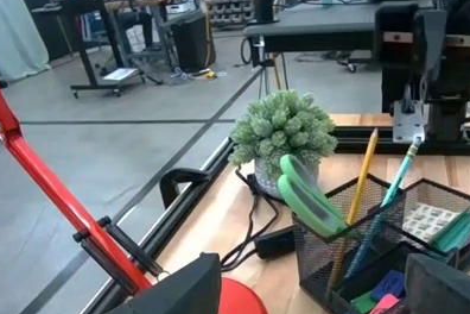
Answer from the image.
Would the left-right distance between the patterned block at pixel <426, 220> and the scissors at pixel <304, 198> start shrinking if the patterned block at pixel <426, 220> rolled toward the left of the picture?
yes
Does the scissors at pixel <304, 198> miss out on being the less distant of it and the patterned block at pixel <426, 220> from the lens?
no
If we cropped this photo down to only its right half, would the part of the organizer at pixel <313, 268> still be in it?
yes
